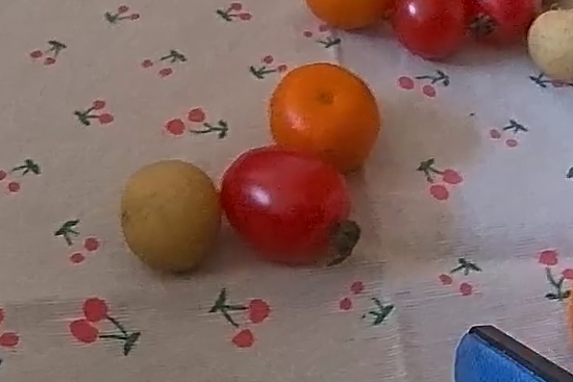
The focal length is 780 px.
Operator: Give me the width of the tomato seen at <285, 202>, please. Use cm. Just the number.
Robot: 3.8
